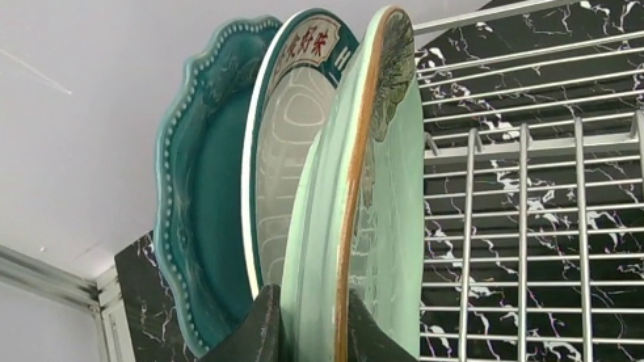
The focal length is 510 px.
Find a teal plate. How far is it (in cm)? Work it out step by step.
Pixel: (198, 248)
Opposite edges: (190, 350), (224, 25)
Size in pixels = √((224 − 190)² + (350 − 25)²) = 327 px
Real size ≈ 14.4 cm
Depth = focal length × real size ÷ size in pixels = 510 × 14.4 ÷ 327 = 22.5 cm
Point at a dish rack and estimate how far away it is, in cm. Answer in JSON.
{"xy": [543, 276], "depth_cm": 48.3}
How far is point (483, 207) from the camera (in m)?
0.54
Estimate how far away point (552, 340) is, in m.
0.46
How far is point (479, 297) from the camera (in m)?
0.50
